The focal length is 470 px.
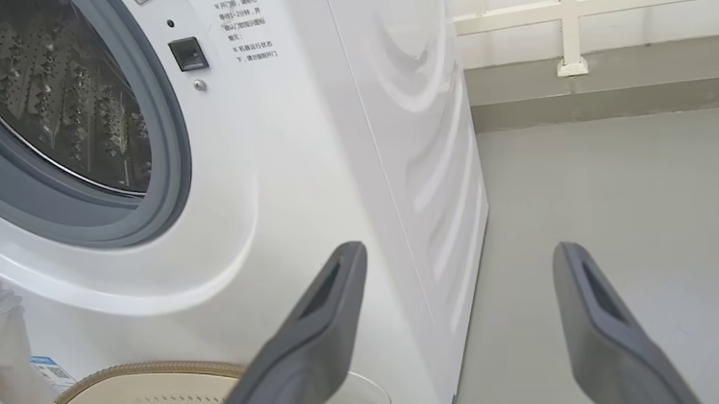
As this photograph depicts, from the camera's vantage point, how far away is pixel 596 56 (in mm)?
1063

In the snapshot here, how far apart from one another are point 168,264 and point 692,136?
2.872 ft

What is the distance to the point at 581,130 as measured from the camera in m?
0.949

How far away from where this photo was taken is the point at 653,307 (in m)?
0.546

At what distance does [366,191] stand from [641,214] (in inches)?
21.40

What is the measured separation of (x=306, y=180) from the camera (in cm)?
34.7

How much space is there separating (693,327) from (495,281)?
25.6 cm

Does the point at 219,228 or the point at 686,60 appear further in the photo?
the point at 686,60

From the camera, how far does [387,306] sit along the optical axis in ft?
1.328

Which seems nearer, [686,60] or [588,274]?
[588,274]

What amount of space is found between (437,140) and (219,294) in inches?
10.44

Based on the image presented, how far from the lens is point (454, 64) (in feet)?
2.008

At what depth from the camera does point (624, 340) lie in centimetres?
7.6

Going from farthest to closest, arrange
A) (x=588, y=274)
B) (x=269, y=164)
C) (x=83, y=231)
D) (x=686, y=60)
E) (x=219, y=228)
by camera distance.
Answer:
(x=686, y=60), (x=83, y=231), (x=219, y=228), (x=269, y=164), (x=588, y=274)

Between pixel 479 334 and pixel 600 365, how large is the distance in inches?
21.95

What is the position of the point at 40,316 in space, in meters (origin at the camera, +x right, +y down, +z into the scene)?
(-0.342, 0.123, 0.584)

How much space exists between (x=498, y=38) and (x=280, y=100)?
2.927 ft

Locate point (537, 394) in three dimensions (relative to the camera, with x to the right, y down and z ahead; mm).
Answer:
(196, 214, 514)

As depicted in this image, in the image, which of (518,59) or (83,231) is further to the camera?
(518,59)

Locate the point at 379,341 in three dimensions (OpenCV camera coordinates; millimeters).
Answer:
(19, 124, 437)

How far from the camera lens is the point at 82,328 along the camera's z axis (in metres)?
0.576

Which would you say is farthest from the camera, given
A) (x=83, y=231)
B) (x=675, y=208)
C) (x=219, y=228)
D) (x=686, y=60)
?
(x=686, y=60)

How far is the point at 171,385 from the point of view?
0.573 metres
